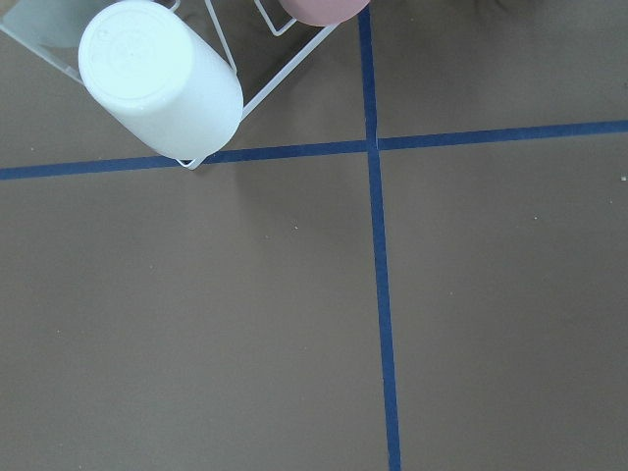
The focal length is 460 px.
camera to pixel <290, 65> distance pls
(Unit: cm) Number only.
37.7

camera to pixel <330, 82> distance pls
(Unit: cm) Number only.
38.1

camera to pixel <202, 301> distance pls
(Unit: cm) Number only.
38.6

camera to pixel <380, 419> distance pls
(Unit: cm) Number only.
37.7

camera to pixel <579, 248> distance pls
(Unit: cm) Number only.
36.8

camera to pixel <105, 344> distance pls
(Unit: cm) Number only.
39.1

